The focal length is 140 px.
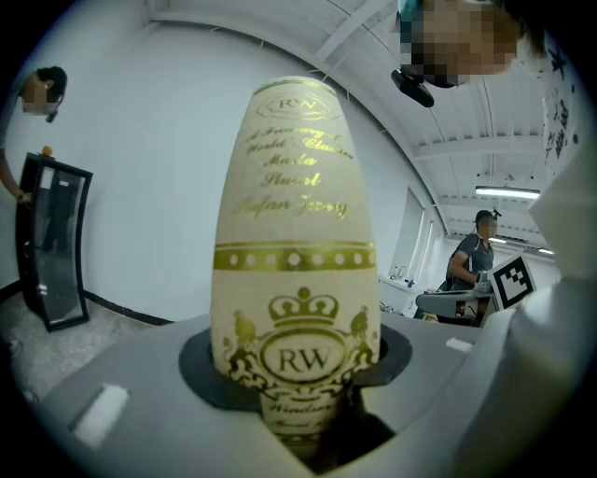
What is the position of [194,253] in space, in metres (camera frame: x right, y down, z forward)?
(-0.666, 0.118, 0.783)

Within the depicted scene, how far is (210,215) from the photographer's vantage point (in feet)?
2.64

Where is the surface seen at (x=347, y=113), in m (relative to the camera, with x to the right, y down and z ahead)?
(0.528, -1.299, 1.171)

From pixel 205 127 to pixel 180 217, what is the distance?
2.023 ft

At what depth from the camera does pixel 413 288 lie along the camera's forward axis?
1.42m

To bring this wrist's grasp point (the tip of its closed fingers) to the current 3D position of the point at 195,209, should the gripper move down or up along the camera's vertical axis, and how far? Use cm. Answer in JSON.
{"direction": "up", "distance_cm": 21.4}

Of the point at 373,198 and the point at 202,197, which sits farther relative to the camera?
the point at 373,198

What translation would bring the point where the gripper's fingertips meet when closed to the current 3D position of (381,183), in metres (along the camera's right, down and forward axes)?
(1.004, -0.684, 1.397)

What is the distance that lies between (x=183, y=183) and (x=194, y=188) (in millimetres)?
79

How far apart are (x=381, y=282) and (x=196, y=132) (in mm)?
2479

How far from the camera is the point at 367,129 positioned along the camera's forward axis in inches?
51.95

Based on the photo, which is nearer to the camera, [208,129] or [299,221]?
[299,221]

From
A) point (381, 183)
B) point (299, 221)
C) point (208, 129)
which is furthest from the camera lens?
point (381, 183)

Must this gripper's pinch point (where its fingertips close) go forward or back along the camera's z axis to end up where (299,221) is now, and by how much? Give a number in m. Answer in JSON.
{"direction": "back", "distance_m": 0.057}

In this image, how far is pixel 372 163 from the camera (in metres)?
1.41

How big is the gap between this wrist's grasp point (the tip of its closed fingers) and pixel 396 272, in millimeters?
2157

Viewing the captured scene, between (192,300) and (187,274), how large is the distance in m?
0.19

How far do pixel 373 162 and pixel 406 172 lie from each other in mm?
937

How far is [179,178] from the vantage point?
681 mm

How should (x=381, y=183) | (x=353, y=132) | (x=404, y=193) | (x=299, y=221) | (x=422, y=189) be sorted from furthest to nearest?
(x=422, y=189), (x=404, y=193), (x=381, y=183), (x=353, y=132), (x=299, y=221)

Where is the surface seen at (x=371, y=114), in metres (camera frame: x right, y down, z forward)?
(0.932, -1.528, 1.322)

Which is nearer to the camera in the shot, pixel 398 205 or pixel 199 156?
pixel 199 156

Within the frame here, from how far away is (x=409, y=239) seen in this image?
7.569 feet

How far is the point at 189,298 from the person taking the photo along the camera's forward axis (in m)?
0.79

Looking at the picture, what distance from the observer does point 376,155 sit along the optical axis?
1425mm

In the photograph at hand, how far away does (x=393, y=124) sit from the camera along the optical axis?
1.27 metres

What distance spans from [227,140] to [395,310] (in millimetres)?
2466
